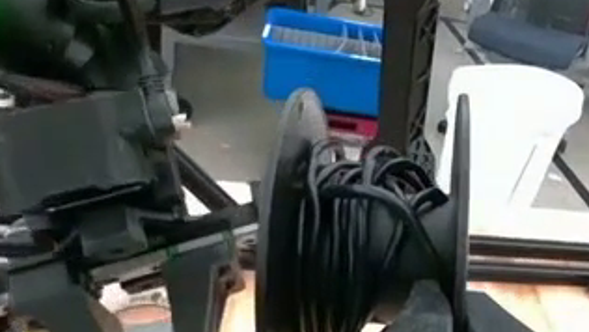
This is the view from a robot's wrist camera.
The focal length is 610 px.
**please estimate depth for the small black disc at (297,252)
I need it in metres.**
Roughly 0.126 metres.

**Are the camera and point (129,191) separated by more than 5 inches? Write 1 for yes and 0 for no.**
1

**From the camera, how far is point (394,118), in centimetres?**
I'd say 60.2 centimetres.

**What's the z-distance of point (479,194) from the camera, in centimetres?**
Close to 193.0 centimetres.

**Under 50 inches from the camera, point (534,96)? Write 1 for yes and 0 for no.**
0

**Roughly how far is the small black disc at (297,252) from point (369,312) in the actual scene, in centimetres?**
About 2.0 centimetres apart.

